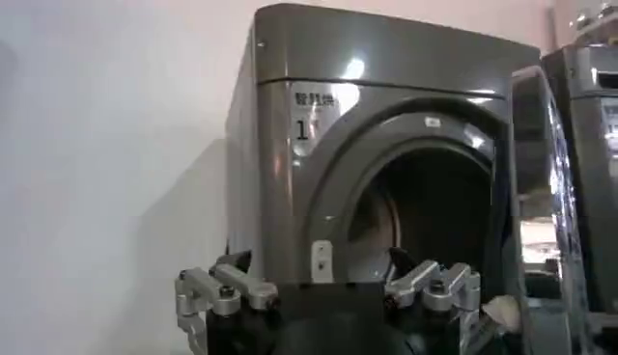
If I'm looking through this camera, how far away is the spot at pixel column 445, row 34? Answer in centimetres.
Approximately 62.2 centimetres

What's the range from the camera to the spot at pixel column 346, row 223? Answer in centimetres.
Approximately 52.5 centimetres

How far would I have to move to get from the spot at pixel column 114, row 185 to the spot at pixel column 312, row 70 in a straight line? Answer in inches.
Approximately 31.6 inches

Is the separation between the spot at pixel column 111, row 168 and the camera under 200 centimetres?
Yes

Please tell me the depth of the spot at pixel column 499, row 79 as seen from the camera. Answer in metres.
Approximately 0.663 metres

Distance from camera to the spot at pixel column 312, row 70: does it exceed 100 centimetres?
No

